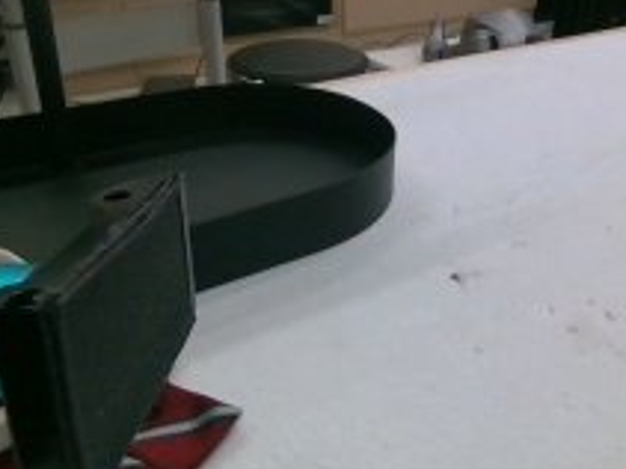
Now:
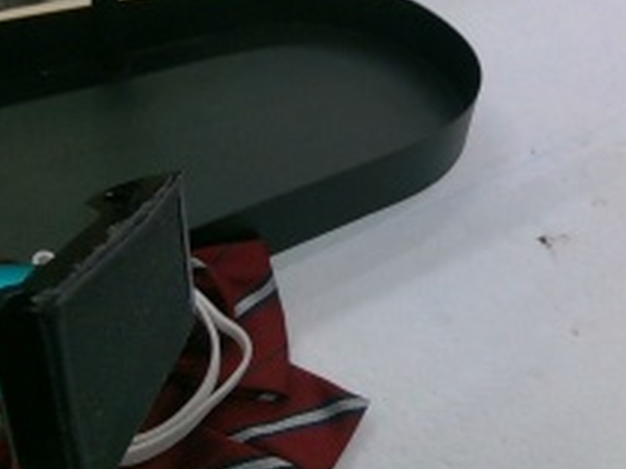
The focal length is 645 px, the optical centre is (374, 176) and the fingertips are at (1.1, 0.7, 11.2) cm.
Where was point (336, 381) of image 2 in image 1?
[213, 396]
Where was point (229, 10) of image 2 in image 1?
[177, 117]
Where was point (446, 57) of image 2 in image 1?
[366, 134]
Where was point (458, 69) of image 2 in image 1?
[374, 136]
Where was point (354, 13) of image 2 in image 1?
[293, 115]
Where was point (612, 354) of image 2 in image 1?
[516, 367]
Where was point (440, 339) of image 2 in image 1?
[333, 361]
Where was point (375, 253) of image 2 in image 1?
[281, 294]
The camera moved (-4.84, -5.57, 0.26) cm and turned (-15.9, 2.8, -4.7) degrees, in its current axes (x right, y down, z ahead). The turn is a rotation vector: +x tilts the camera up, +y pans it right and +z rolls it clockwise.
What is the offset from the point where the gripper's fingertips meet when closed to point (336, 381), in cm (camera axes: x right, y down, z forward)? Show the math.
In image 1: (213, 396)
Lens distortion: small
With the camera's turn undone = (213, 396) rotated by (15.9, -2.8, 4.7) degrees = (178, 196)
Parallax in y = 196 - 381 = -185 px
Pixels from centre = 196 - 176 = 20 px
Depth = (focal length * move down - pixels from centre * move ahead) / parallax = (645 * (-5.57) - 20 * 0.26) / (-185) = (-3592.65 - 5.2) / (-185) = -3597.85 / (-185) = 19.4 cm
Right of the camera = (x - centre x) * depth / focal length = (336 - 374) * 19.4 / 645 = -1.1 cm
Down from the camera = (y - centre y) * depth / focal length = (381 - 176) * 19.4 / 645 = 6.2 cm
Offset = (right, down, depth) - fingertips = (-1.1, 6.2, 19.4) - (1.1, 0.7, 11.2) = (-2.2, 5.5, 8.2) cm
Between the fingers? no
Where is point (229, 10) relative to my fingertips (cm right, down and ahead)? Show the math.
In image 1: (177, 117)
Lens distortion: small
With the camera's turn undone = (177, 117) rotated by (15.9, -2.8, 4.7) degrees = (140, -95)
Parallax in y = -95 - 10 = -105 px
Pixels from centre = -95 - 176 = -271 px
Depth = (focal length * move down - pixels from centre * move ahead) / parallax = (645 * (-5.57) - (-271) * 0.26) / (-105) = (-3592.65 - (-70.46)) / (-105) = -3522.19 / (-105) = 33.5 cm
Right of the camera = (x - centre x) * depth / focal length = (229 - 374) * 33.5 / 645 = -7.5 cm
Down from the camera = (y - centre y) * depth / focal length = (10 - 176) * 33.5 / 645 = -8.6 cm
Offset = (right, down, depth) - fingertips = (-7.5, -8.6, 33.5) - (1.1, 0.7, 11.2) = (-8.6, -9.3, 22.3) cm
Between the fingers? no
